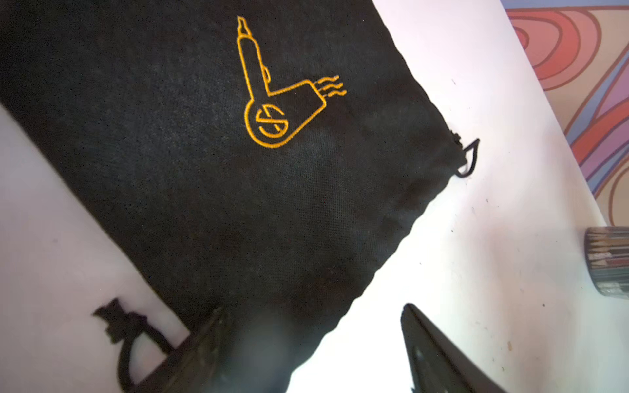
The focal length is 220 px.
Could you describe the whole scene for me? A dark cloth bag with a hair dryer design and cord loops at its corners lies on a white surface. Two dark gripper fingers reach in from the bottom edge. On the right there is a container with a picture of pencils on it, next to a colourful pattern of swirling shapes.
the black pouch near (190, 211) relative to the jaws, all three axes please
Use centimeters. left: 5.2 cm, up: 4.0 cm, forward: 1.6 cm
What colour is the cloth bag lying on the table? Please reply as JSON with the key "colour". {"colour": "black"}
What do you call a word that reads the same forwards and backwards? A palindrome
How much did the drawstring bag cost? The photo doesn't show what the bag cost, so I can't tell.
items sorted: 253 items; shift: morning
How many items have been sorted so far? So far, 253 items have been sorted.
